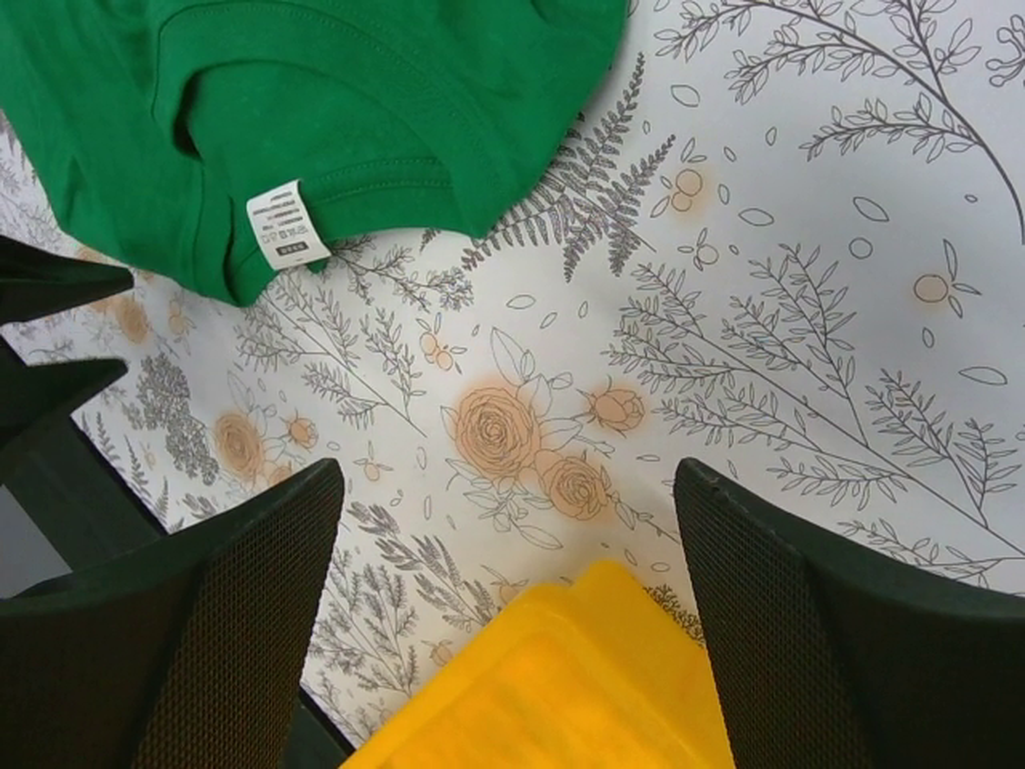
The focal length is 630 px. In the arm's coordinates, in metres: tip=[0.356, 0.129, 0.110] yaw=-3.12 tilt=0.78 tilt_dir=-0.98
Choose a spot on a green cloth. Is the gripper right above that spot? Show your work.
Green cloth: pixel (418, 112)
Spot straight below the gripper: (635, 387)
Error right in the picture ~ -0.076 m
Error up in the picture ~ 0.098 m
Picture right, in the arm's axes = (cos(yaw), sin(yaw)) = (cos(-3.12), sin(-3.12)) = (-1.000, -0.022)
Picture up, in the arm's axes = (-sin(yaw), cos(yaw)) = (0.022, -1.000)
Move = error right * picture right + error up * picture up = -0.076 * (-1.000, -0.022) + 0.098 * (0.022, -1.000) = (0.078, -0.096) m
Target = tip + move = (0.356, 0.129) + (0.078, -0.096) = (0.434, 0.033) m
Distance to move = sqrt(0.078**2 + (-0.096)**2) = 0.124 m
Lined up (within 0.02 m)? 0.124 >= 0.02, so no
